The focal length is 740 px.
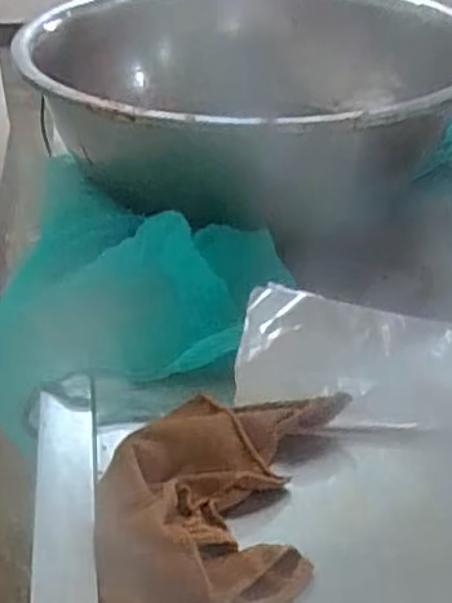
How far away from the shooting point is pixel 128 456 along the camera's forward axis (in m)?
0.647

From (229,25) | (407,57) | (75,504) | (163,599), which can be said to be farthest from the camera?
(229,25)

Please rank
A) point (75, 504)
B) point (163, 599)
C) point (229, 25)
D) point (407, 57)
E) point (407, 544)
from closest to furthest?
point (163, 599)
point (407, 544)
point (75, 504)
point (407, 57)
point (229, 25)

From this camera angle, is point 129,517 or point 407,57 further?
point 407,57

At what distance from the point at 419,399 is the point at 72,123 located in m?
0.548

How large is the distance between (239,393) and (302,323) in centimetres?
10.5

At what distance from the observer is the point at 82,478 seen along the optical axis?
2.463ft

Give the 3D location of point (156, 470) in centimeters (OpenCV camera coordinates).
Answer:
(-6.1, 15.0, 65.3)

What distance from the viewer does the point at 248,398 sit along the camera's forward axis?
74.2 centimetres

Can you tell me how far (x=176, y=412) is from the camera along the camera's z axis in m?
0.710

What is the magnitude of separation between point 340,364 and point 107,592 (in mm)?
337

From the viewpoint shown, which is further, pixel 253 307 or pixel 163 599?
pixel 253 307

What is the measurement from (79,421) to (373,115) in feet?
1.539

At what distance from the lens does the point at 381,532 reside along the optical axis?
68.2cm

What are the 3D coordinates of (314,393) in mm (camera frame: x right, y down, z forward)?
(87, 90, 731)

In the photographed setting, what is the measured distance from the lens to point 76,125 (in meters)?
0.961

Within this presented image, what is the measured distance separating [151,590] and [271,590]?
9.7 cm

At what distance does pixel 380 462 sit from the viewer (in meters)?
0.708

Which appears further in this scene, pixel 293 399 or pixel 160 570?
pixel 293 399

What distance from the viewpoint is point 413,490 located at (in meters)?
0.693

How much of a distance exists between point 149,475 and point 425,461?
10.48 inches

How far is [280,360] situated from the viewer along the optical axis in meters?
0.769

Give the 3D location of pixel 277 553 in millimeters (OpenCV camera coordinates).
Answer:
(42, 205, 597)
